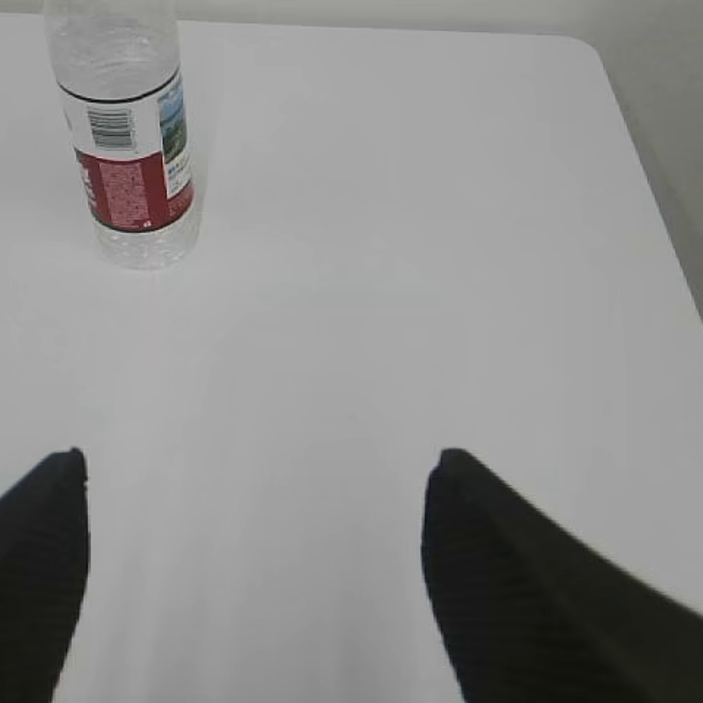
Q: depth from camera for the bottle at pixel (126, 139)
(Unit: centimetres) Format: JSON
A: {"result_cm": 36.2}
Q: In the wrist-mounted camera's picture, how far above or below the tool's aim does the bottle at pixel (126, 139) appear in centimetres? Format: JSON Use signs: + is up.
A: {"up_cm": 0.8}
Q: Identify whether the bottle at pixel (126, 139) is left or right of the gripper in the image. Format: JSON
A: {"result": "left"}
